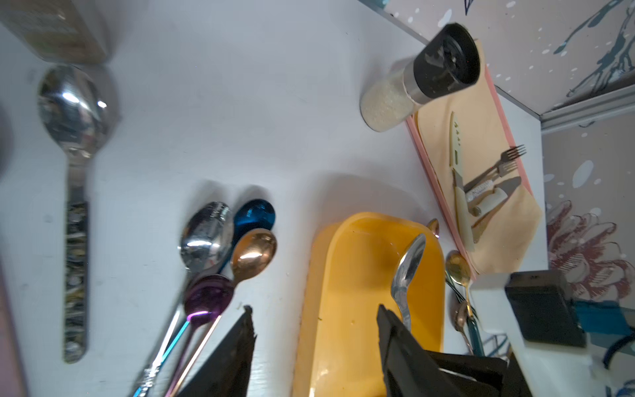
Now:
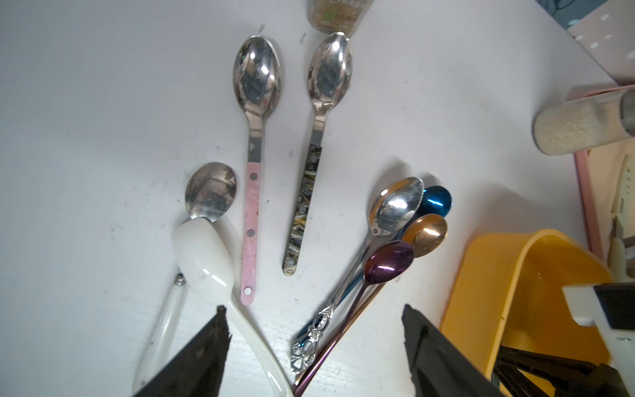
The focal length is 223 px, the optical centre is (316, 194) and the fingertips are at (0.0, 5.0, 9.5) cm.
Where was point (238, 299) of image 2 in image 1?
out of view
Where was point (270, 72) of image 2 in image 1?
out of view
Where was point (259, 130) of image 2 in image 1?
out of view
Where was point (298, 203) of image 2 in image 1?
[67, 276]
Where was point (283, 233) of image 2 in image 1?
[60, 315]
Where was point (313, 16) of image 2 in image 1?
[34, 50]
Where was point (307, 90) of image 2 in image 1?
[51, 137]
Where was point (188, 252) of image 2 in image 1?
out of view
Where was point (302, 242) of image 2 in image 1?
[89, 315]
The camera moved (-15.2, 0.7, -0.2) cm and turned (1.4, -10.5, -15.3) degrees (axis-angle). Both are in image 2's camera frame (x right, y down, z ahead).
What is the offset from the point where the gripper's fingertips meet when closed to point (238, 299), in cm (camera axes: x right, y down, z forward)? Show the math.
In image 1: out of view, so can't triangulate
Depth by eye ≈ 19.7 cm
Right of the camera ≈ -6.9 cm
Down from the camera ≈ 8.7 cm
Offset = (right, down, depth) - fingertips = (-6.9, 8.7, 19.7) - (0.0, 5.0, 9.5) = (-6.9, 3.7, 10.2) cm
Between the fingers? no
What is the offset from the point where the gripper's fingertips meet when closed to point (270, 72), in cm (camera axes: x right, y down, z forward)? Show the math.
In image 1: out of view, so can't triangulate
Depth by eye ≈ 18.6 cm
Right of the camera ≈ -3.9 cm
Down from the camera ≈ -9.5 cm
Offset = (right, down, depth) - fingertips = (-3.9, -9.5, 18.6) - (0.0, 5.0, 9.5) = (-3.9, -14.5, 9.1) cm
Between the fingers? no
